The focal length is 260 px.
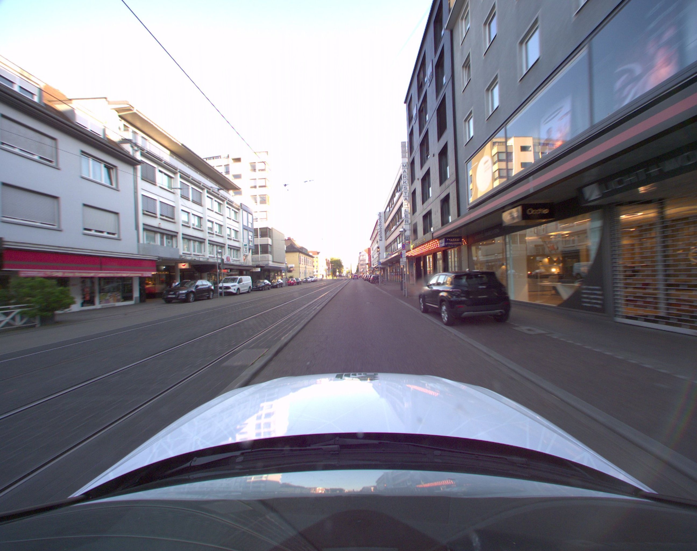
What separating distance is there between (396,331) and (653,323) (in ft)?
18.4

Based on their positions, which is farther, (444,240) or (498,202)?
(444,240)

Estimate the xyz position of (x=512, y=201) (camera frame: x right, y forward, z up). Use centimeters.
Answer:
(482, 789, 215)

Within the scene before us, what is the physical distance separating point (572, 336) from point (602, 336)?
0.52m

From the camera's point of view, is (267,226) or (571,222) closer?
(571,222)

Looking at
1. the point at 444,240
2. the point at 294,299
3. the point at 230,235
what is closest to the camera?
the point at 444,240

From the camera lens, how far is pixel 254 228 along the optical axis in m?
51.6

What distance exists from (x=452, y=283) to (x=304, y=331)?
14.2 feet

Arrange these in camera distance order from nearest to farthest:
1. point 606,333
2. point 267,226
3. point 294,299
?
1. point 606,333
2. point 294,299
3. point 267,226

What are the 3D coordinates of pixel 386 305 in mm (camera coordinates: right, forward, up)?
(1611, 12786, -1519)

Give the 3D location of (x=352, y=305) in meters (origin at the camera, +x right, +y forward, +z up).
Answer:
(-0.03, 13.08, -1.54)

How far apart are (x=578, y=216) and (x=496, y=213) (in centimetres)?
233

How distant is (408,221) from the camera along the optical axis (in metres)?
29.9

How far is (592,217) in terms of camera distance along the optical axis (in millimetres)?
7360

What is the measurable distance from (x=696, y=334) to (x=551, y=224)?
18.5 ft

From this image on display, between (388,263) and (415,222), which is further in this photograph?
(388,263)

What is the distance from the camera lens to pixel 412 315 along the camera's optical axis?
941 centimetres

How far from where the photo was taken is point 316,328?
24.2ft

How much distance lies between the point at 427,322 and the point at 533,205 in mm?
4795

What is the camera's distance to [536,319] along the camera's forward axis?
24.3 feet

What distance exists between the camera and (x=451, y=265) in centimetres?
1823

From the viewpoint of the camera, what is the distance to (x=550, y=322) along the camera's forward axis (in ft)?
23.0

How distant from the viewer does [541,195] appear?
7362 mm
